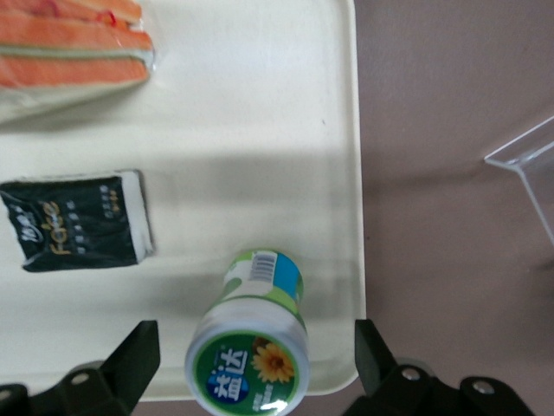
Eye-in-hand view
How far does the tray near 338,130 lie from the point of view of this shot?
It's about 19.4 cm away.
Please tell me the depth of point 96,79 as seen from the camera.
Somewhere near 15.8 cm.
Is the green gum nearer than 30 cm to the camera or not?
yes
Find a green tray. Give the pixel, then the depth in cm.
I'd need a view that shows the green tray, and this one doesn't.
